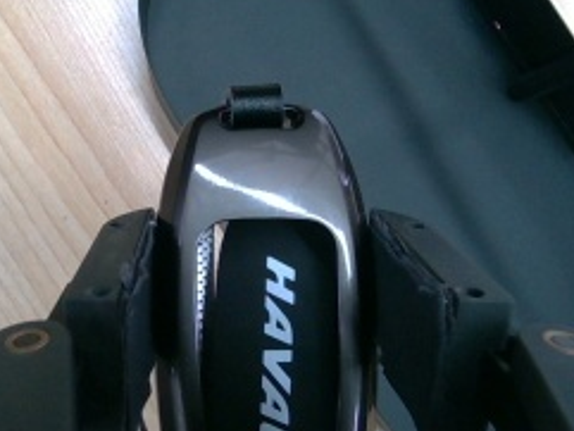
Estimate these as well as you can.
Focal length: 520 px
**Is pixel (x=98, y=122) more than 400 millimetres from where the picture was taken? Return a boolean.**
False

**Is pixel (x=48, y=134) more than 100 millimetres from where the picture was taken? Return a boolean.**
True

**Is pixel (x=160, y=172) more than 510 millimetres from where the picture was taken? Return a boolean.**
False

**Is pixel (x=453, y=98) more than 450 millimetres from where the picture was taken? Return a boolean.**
False

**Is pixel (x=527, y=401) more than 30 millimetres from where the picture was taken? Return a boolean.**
True

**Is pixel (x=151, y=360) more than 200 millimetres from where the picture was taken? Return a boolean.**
False

